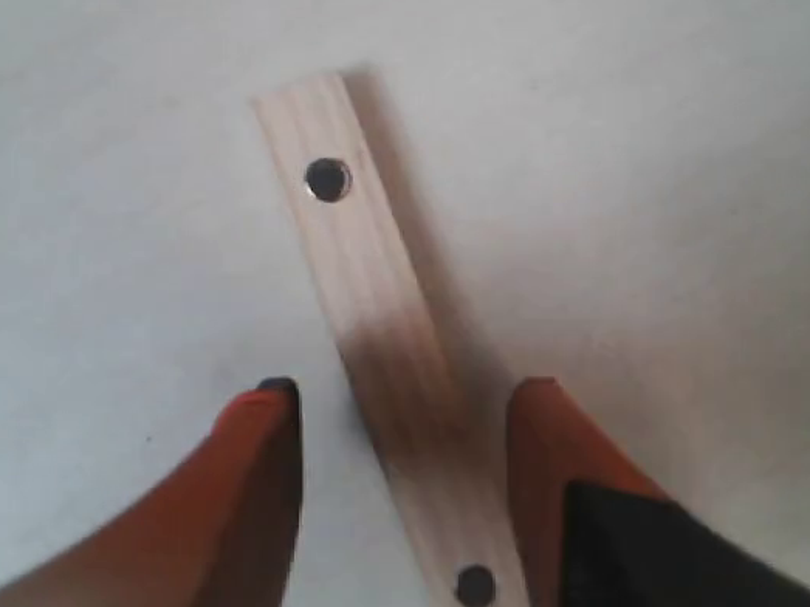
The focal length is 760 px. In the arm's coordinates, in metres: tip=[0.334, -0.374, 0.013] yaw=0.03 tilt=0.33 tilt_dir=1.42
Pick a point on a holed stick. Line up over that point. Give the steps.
Holed stick: at (375, 342)
Spot straight below the gripper: (407, 416)
Gap right in the picture: about -0.006 m
Gap up in the picture: about 0.012 m
Picture right, in the arm's axes = (cos(yaw), sin(yaw)) = (cos(0.03), sin(0.03)) = (1.000, 0.030)
Picture up, in the arm's axes = (-sin(yaw), cos(yaw)) = (-0.030, 1.000)
Move = gap right * picture right + gap up * picture up = -0.006 * (1.000, 0.030) + 0.012 * (-0.030, 1.000) = (-0.006, 0.012) m
New position = tip + move = (0.334, -0.374) + (-0.006, 0.012) = (0.328, -0.362) m
Length of the move = sqrt((-0.006)^2 + 0.012^2) = 0.013 m
Lined up before moving (within 0.02 m)? 0.013 < 0.02, so yes
